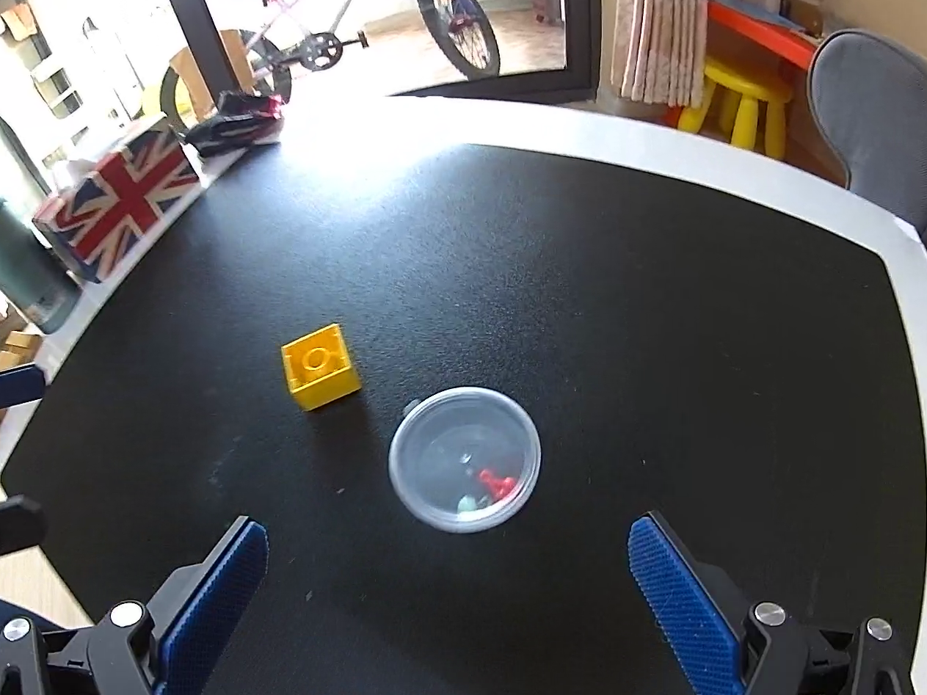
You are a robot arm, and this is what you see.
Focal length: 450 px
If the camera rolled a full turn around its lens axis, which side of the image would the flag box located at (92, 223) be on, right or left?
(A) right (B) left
B

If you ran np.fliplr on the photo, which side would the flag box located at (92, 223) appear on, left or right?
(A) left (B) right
B

